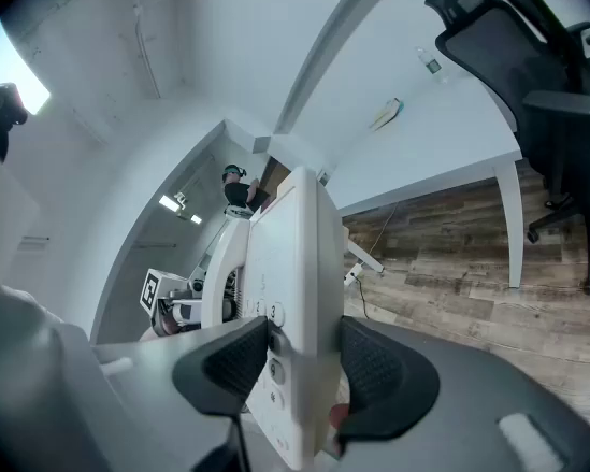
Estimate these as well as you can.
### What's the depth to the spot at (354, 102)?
Around 1.13 meters

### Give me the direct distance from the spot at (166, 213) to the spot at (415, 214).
Around 5.31 meters

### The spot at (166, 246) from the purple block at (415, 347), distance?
Can't see any purple block

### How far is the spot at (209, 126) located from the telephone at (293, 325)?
Around 2.42 meters

